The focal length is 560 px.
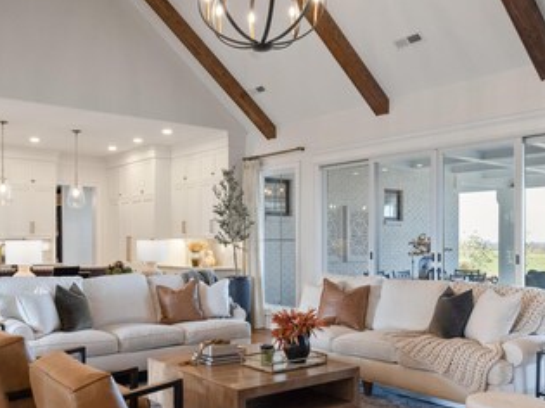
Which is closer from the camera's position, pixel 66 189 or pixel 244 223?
pixel 244 223

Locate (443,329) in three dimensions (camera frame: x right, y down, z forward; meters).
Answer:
(1.34, 1.00, 4.55)

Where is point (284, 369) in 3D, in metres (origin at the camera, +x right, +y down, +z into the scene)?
(0.07, 1.11, 3.72)

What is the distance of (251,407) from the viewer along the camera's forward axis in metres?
3.56

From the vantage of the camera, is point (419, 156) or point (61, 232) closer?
point (419, 156)

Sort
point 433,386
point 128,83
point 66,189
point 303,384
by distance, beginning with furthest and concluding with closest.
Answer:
point 66,189 > point 128,83 > point 433,386 > point 303,384

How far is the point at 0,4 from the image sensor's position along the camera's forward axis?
6296mm

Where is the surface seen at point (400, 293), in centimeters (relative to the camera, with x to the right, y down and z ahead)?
(113, 81, 512)

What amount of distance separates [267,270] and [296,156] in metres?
1.78

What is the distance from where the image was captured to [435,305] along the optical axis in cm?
488

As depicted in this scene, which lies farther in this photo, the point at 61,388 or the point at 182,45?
the point at 182,45

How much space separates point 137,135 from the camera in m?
8.75

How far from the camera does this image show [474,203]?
6.28 metres

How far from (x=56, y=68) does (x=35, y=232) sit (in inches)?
155

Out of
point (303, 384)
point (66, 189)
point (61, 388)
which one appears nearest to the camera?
point (61, 388)

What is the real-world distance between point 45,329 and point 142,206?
5476 millimetres

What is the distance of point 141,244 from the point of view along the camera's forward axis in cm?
946

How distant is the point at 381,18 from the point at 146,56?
3.22 m

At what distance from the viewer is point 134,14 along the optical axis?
749cm

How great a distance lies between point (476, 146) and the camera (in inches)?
246

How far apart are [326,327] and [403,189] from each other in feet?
8.04

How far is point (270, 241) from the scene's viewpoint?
845cm

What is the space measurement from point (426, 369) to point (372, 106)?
355 centimetres
